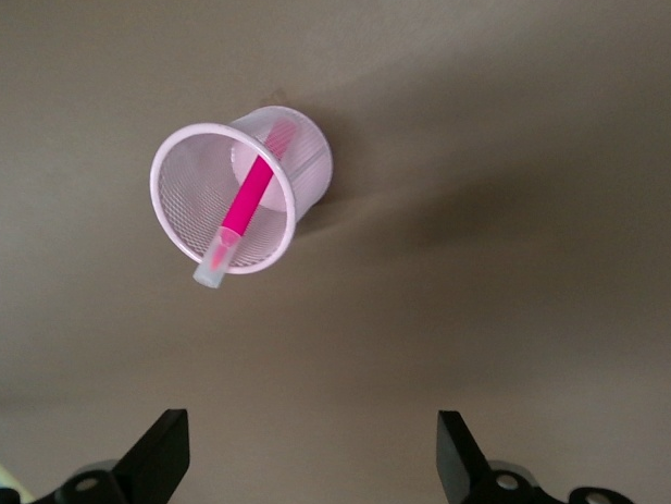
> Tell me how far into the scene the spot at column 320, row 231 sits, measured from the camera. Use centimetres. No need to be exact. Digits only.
34
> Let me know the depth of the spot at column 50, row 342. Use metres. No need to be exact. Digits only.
0.48
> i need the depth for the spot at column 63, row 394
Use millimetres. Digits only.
522
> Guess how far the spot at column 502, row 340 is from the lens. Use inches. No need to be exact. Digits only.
14
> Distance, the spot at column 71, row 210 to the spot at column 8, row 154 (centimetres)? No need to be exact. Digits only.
7
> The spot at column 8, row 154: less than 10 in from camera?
no
